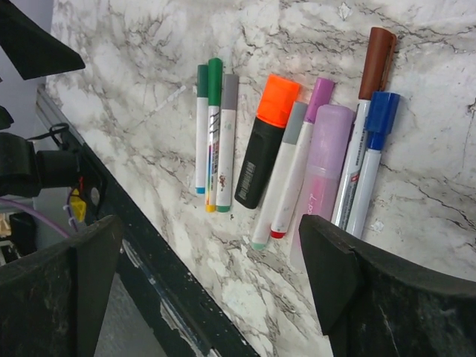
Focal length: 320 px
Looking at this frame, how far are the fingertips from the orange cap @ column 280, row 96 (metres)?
~0.126 metres
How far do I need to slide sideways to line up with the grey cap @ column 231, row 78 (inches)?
Right: 0.5 inches
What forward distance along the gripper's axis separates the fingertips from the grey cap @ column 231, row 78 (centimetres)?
~16.3 centimetres
